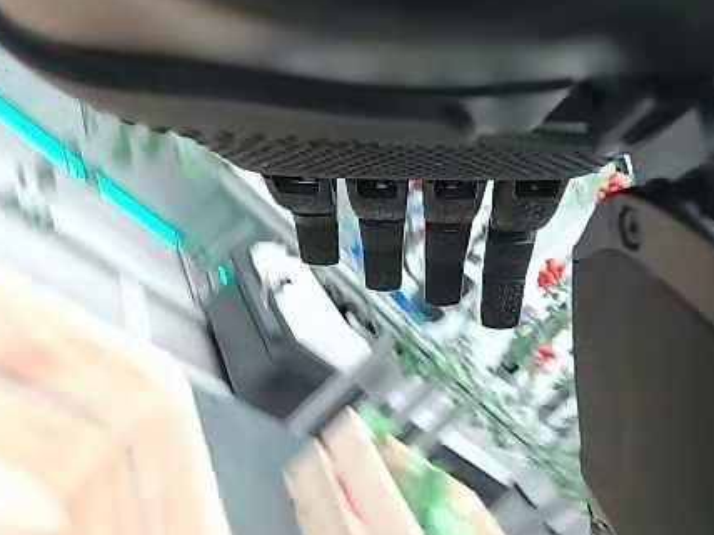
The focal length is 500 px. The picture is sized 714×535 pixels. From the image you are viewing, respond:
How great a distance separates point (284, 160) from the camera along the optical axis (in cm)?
8.9

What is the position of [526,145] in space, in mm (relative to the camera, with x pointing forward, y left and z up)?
(74, -25, 18)

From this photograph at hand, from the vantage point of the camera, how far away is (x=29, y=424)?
0.392m

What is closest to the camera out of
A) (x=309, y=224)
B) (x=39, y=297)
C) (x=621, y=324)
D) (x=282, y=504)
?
(x=621, y=324)

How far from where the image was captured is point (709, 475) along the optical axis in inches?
2.34

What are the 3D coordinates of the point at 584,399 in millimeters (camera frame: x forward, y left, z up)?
(89, -42, -24)

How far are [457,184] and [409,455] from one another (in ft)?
2.069

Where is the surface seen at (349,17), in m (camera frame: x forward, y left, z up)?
(0.051, 0.000, 0.023)

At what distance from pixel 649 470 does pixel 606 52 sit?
59 millimetres

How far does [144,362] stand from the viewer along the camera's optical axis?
40.1 centimetres

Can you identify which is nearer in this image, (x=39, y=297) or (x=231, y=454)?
(x=39, y=297)

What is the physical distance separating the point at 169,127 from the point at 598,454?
0.278 feet

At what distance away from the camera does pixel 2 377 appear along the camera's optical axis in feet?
1.229

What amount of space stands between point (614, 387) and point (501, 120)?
0.155ft

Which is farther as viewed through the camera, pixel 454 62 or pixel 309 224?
pixel 309 224

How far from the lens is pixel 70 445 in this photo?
0.407 meters

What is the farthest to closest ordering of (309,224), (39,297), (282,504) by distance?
(282,504) → (39,297) → (309,224)

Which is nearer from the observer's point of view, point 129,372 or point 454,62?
point 454,62

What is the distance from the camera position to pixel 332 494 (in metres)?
0.601

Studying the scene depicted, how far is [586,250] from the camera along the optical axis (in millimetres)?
77

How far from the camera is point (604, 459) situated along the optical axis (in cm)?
8.2

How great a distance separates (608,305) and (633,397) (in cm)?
1.5
